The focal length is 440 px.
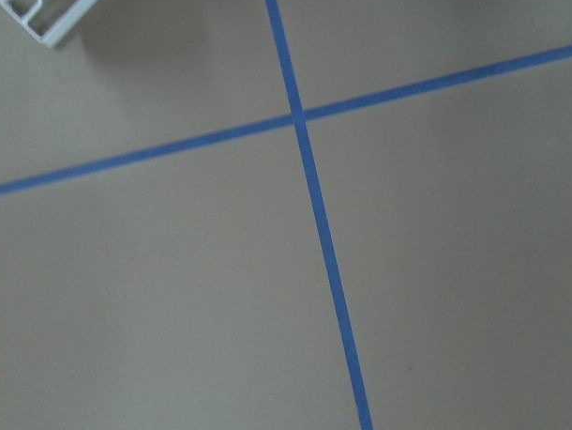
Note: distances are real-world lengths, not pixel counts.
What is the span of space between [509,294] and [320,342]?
0.517 ft

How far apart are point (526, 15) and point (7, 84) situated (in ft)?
1.474

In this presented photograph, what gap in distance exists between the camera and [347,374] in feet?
1.183

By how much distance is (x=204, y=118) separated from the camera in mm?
374

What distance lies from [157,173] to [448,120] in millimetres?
248

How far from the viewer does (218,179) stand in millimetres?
373

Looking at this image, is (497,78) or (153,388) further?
(153,388)

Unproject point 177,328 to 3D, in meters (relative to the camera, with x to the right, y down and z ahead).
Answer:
(-0.093, 0.097, 0.376)

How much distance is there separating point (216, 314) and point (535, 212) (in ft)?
0.901

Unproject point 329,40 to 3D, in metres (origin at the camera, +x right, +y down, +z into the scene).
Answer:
(0.036, -0.145, 0.364)

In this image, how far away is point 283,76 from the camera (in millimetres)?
368

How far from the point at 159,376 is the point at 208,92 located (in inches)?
9.75

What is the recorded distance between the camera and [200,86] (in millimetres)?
375

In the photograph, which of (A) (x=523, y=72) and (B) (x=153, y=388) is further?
(B) (x=153, y=388)

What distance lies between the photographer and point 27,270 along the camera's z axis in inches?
15.34

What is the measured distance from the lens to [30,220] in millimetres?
390

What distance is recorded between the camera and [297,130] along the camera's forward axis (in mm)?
366

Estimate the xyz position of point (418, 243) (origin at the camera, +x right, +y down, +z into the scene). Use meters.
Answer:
(0.109, 0.023, 0.356)

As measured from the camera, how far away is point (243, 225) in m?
0.370

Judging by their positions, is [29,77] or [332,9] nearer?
[332,9]

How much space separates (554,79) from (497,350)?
0.731 ft
